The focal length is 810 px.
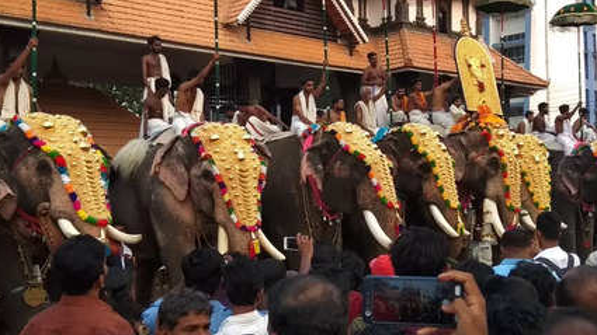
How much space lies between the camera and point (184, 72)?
1707 centimetres

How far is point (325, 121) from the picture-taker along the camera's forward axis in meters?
10.9

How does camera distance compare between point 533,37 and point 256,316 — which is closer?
point 256,316

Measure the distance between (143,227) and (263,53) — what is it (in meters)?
7.91

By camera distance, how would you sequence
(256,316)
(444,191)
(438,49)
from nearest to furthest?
(256,316) < (444,191) < (438,49)

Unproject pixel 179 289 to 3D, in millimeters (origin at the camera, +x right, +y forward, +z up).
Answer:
(-539, 3736, -555)

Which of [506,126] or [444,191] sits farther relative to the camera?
[506,126]

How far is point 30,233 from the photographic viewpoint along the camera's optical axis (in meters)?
7.31

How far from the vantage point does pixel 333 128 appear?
9.21 meters

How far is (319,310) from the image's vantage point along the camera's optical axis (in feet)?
7.43

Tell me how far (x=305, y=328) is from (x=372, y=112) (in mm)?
11467

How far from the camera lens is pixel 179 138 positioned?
27.8ft

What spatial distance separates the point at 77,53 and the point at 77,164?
30.3 feet

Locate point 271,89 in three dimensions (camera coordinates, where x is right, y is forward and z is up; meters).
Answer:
(-0.57, 17.57, 1.70)

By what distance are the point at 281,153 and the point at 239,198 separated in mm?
2119

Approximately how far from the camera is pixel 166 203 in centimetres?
811

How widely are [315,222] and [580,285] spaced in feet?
19.5

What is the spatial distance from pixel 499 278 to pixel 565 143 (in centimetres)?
1199

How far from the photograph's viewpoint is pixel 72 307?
392 centimetres

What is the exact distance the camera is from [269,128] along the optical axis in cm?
1150

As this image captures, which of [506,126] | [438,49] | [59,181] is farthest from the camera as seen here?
[438,49]

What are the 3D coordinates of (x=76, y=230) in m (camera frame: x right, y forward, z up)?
(-1.86, 6.99, -0.53)
